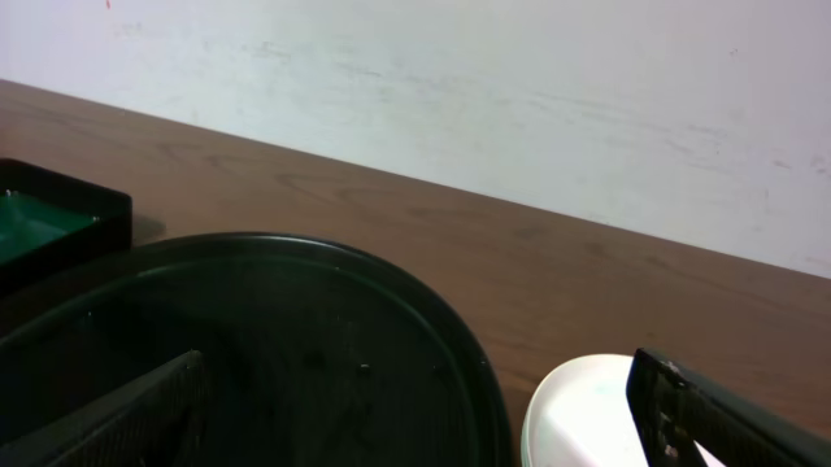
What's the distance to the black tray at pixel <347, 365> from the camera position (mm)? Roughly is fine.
319

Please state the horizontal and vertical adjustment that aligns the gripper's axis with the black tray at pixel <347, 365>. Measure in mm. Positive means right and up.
(-50, -153)

